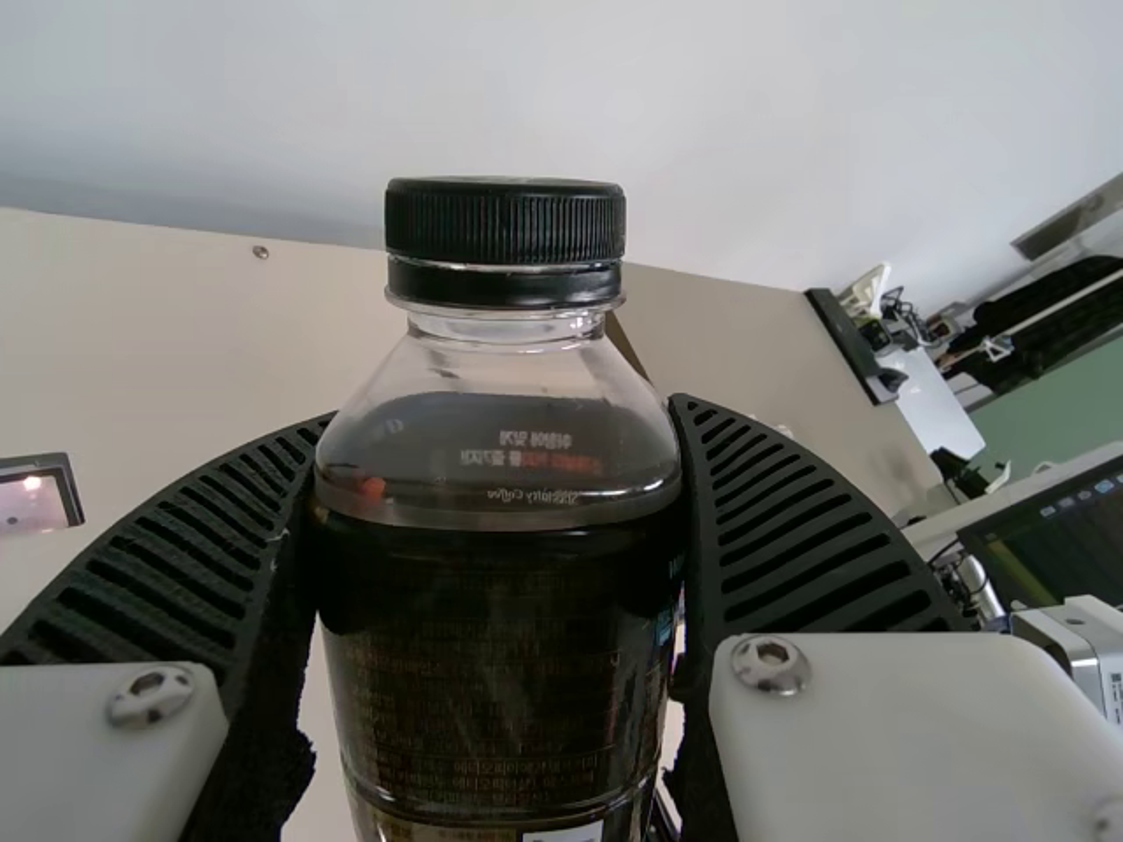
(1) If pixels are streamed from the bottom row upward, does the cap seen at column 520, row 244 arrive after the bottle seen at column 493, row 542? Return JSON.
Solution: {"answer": "yes"}
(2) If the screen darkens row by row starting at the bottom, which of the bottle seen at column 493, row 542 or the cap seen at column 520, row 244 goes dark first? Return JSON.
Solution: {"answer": "the bottle"}
